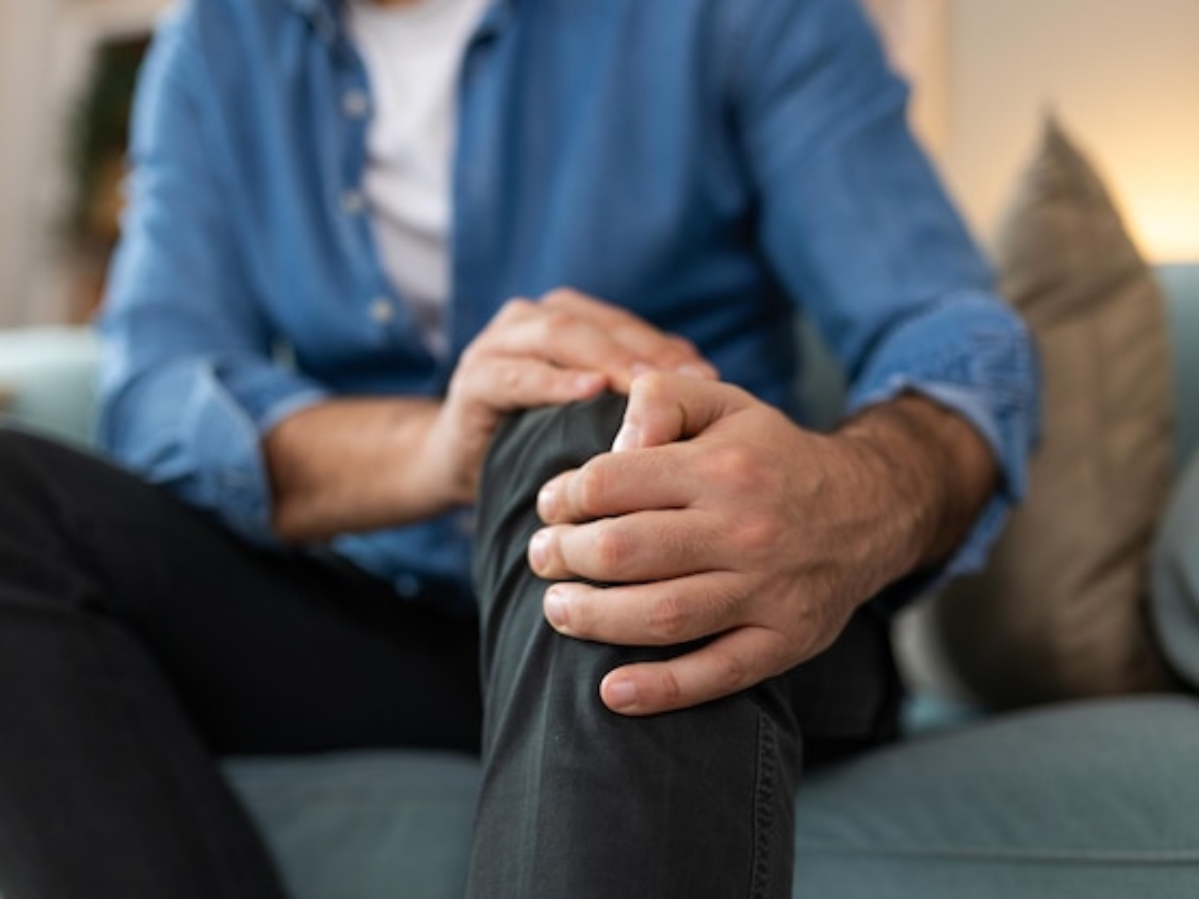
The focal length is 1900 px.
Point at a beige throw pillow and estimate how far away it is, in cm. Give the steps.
Location: (1077, 462)
Edges: (1055, 699), (1064, 134)
Size in the image = √((1064 - 1055)² + (699 - 134)²) = 565 px
Physical size ≈ 42.0 cm
Depth = focal length × physical size / size in the image = 1900 × 42.0 / 565 = 141.2 cm
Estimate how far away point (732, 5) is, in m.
1.35
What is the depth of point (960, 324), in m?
1.19
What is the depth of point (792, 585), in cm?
94.8
